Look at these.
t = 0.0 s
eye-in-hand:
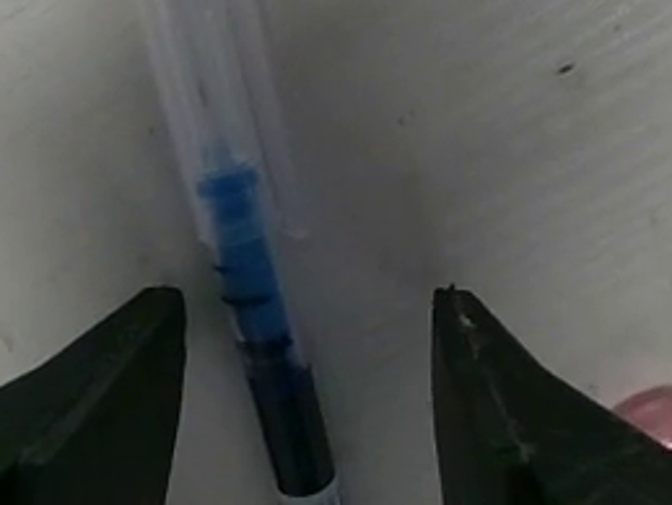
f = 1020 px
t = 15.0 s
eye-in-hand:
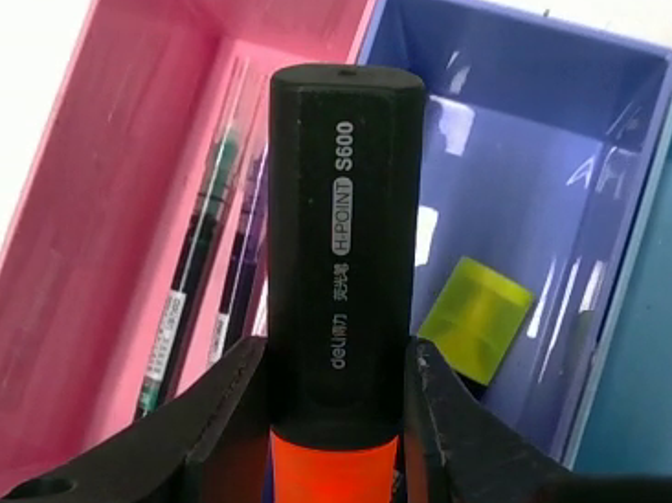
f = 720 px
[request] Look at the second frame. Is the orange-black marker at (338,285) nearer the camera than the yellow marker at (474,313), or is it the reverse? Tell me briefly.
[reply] The orange-black marker, by the look of it.
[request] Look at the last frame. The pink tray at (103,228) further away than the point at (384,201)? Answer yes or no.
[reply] yes
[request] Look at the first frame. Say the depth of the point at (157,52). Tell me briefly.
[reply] The point at (157,52) sits about 13.5 centimetres away.
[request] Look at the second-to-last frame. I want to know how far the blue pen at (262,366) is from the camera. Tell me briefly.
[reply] The camera is 15.3 centimetres from the blue pen at (262,366).
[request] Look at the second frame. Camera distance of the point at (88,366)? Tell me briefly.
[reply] Depth: 24.3 centimetres.
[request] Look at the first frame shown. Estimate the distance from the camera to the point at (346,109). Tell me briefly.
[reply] 14.0 centimetres, roughly.
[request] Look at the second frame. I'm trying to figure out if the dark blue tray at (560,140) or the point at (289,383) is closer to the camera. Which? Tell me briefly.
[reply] The point at (289,383) is nearer.
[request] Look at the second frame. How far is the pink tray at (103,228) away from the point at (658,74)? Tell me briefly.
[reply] Estimated: 16.5 centimetres.
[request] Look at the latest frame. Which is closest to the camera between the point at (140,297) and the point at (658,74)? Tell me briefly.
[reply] the point at (658,74)
